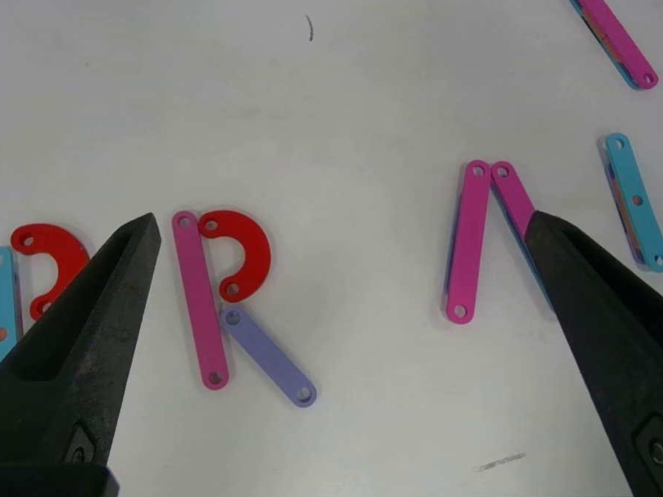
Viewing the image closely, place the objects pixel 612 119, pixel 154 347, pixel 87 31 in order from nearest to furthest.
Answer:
1. pixel 154 347
2. pixel 87 31
3. pixel 612 119

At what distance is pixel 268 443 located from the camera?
316 millimetres

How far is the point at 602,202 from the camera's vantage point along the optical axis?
403mm

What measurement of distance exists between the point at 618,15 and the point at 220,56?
38.6 centimetres

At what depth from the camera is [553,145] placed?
1.360 feet

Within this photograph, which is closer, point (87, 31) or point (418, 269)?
point (418, 269)

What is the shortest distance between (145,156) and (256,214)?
0.324 feet

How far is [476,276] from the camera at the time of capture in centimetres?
35.6

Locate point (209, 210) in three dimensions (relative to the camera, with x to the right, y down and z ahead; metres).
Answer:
(-0.093, -0.029, 0.358)

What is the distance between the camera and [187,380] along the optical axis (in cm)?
32.0

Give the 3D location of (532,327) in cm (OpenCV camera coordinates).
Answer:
(15.0, 5.9, 36.2)

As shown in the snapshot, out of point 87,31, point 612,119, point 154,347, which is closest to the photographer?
point 154,347

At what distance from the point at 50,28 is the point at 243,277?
278 mm

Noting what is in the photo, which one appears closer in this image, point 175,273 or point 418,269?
point 175,273

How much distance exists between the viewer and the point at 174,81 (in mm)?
380

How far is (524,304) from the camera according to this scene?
1.203ft

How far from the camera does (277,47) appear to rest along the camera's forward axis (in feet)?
1.32

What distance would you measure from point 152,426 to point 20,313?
120 millimetres

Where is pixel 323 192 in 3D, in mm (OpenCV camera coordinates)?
(-7, -44, 373)

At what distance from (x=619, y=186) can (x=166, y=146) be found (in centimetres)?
36.8

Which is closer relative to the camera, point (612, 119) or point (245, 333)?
point (245, 333)

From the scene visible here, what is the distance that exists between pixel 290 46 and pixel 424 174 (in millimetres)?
158

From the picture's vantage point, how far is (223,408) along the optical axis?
12.52 inches
